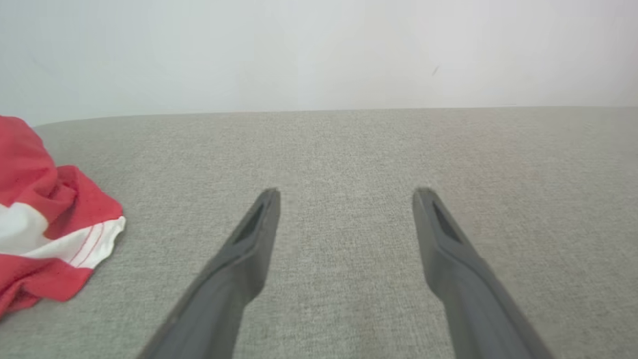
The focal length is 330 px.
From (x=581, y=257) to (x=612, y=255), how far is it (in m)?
0.022

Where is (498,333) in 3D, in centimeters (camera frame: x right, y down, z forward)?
(3.6, 3.1, 6.2)

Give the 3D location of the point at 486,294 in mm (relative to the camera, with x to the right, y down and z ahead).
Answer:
(37, 25, 70)

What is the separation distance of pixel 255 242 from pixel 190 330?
0.087 feet

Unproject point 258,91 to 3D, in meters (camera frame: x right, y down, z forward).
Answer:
(-0.095, -0.140, 0.536)

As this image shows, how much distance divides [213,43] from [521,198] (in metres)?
0.455

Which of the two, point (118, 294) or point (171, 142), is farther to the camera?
point (171, 142)

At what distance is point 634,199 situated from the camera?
0.230m

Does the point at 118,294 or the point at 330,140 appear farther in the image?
the point at 330,140

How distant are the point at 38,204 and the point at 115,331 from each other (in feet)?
0.294

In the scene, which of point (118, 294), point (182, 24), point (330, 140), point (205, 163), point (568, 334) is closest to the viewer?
point (568, 334)

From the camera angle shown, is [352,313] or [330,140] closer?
[352,313]

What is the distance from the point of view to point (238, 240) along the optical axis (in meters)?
0.086

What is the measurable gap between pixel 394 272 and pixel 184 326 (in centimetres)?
13.8

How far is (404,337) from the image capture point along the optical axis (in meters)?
0.153

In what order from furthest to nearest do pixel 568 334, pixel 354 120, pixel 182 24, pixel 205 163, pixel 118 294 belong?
pixel 182 24 → pixel 354 120 → pixel 205 163 → pixel 118 294 → pixel 568 334

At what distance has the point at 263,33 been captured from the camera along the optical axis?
1.621ft

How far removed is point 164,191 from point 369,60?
15.45 inches

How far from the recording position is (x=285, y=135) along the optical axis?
321 millimetres

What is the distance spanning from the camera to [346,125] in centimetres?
34.2

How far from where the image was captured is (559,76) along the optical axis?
0.562 meters

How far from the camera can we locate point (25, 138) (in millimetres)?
222

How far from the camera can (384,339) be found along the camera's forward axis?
0.153 m
